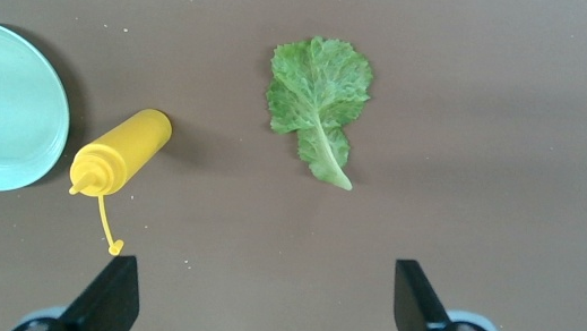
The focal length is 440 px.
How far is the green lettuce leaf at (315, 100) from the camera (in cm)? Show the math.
Real size ~ 13.9 cm
Endpoints: (303, 161), (328, 39)
Size in the image = sqrt((328 - 303)**2 + (161 - 39)**2) = 125 px
Distance = focal length * real size / size in the image = 440 * 13.9 / 125 = 48.9 cm
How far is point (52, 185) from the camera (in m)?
0.537
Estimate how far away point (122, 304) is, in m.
0.137
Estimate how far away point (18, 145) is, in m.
0.520
